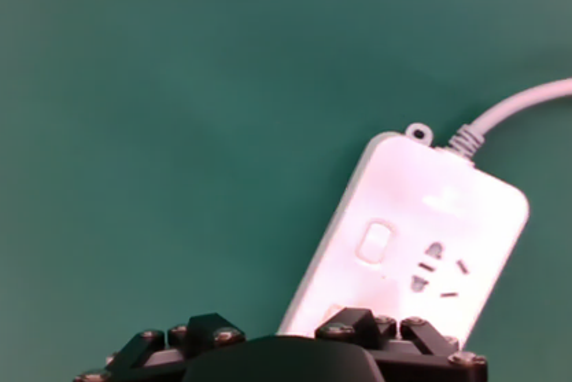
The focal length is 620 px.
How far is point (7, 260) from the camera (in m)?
0.303
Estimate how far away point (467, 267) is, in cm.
27.7
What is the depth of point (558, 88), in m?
0.283
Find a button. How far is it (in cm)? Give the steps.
Pixel: (376, 242)
Edges: (366, 262), (381, 224)
Apparent span = sqrt((381 - 366)^2 + (262 - 224)^2) = 41 px
Real span ≈ 1.8 cm
Depth = focal length * real span / apparent span = 620 * 1.8 / 41 = 27.2 cm
